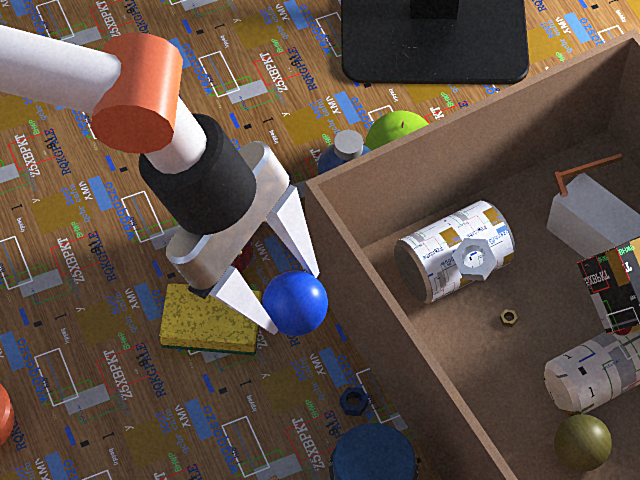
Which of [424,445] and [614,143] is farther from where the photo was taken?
[614,143]

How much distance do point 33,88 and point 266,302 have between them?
1.113ft

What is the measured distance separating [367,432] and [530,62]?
1.922 feet

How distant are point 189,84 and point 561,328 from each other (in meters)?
0.519

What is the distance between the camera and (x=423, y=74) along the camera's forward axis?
1.865m

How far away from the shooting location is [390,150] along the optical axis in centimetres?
161.3

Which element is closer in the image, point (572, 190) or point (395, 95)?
point (572, 190)

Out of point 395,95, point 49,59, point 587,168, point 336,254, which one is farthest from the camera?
point 395,95

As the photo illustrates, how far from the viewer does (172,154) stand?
1.183 meters

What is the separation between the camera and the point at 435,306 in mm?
1711

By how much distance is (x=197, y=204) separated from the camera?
1.212 m

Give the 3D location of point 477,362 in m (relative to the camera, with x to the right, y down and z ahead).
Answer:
(0.164, 0.128, 1.676)

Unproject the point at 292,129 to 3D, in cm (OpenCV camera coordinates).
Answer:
(-3.1, -12.6, 183.5)

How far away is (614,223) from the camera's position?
1696mm

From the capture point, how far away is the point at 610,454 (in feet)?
5.322

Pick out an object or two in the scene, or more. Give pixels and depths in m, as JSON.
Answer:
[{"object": "hex key", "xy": [567, 174], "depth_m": 1.719}, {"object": "can", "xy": [438, 245], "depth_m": 1.664}]

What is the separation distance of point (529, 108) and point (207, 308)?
15.74 inches

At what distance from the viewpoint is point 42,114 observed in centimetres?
184.2
